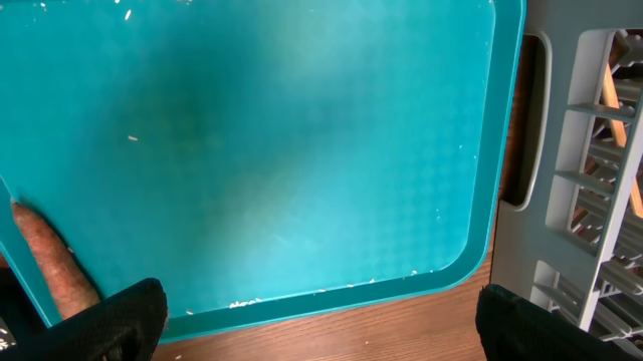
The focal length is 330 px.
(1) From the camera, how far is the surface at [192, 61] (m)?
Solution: 0.227 m
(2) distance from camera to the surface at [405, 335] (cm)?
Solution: 38.6 cm
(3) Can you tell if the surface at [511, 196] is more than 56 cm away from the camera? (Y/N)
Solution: N
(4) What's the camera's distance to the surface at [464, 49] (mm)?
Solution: 255 mm
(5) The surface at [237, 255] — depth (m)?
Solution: 0.298 m
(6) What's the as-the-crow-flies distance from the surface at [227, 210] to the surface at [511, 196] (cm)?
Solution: 27.2 cm
